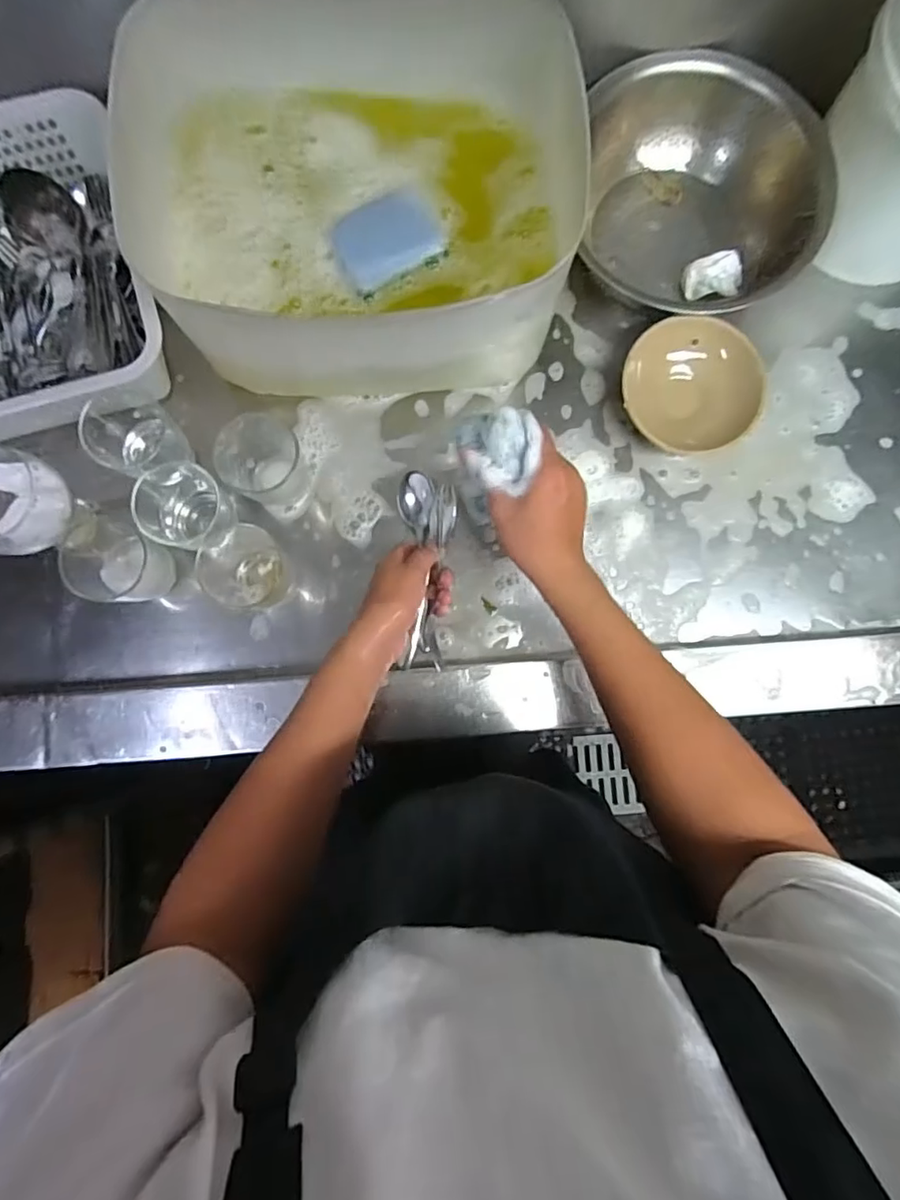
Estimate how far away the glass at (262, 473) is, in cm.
57.6
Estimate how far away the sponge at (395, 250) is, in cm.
53.5
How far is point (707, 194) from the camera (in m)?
0.540
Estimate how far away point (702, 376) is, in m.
0.566
